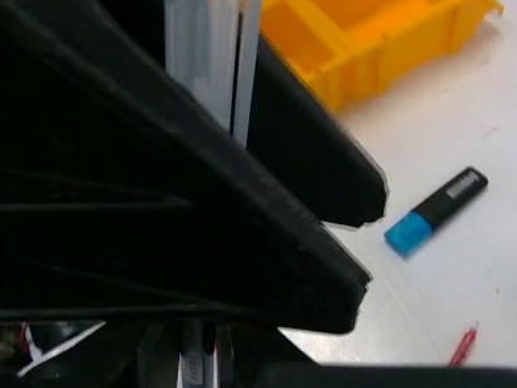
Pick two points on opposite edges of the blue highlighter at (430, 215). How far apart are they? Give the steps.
True size ≈ 10.7 cm
Edges: (392, 248), (481, 173)
Size in pixels = √((481 - 392)² + (248 - 173)²) = 116 px
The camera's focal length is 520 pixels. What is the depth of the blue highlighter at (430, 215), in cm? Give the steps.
Depth = focal length × true size / size in pixels = 520 × 10.7 / 116 = 48.0 cm
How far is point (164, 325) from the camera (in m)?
0.106
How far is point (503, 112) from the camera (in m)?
0.497
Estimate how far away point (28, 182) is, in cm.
8.7
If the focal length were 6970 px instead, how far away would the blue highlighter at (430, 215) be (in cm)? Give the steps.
Depth = focal length × true size / size in pixels = 6970 × 10.7 / 116 = 642.9 cm
